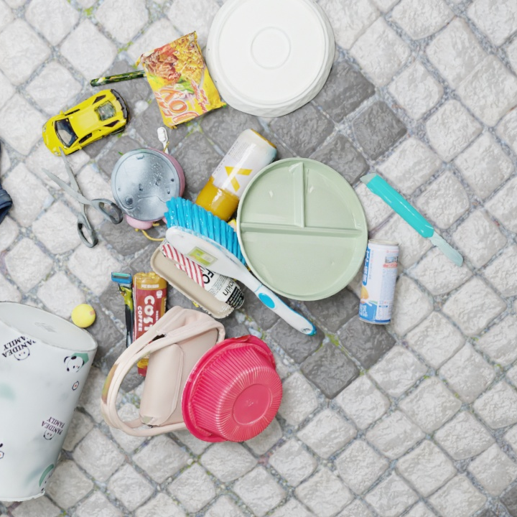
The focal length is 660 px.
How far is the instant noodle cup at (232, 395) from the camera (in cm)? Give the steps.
Opposite edges: (234, 337), (234, 442)
Physical size parallel to the image plane ≈ 17.0 cm
Apparent size = 442 − 337 = 105 px
Depth = focal length × physical size / apparent size = 660 × 17.0 / 105 = 106.9 cm
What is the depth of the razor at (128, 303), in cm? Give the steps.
Opposite edges: (114, 272), (130, 344)
Physical size parallel to the image plane ≈ 12.8 cm
Apparent size = √((130 − 114)² + (344 − 272)²) = 74 px
Depth = focal length × physical size / apparent size = 660 × 12.8 / 74 = 114.2 cm
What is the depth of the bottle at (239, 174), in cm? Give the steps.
Opposite edges: (264, 137), (209, 211)
Physical size parallel to the image plane ≈ 14.9 cm
Apparent size = √((264 − 209)² + (211 − 137)²) = 92 px
Depth = focal length × physical size / apparent size = 660 × 14.9 / 92 = 106.9 cm
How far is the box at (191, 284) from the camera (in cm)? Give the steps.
Opposite edges: (154, 251), (239, 307)
Physical size parallel to the image plane ≈ 16.5 cm
Apparent size = √((239 − 154)² + (307 − 251)²) = 102 px
Depth = focal length × physical size / apparent size = 660 × 16.5 / 102 = 106.8 cm
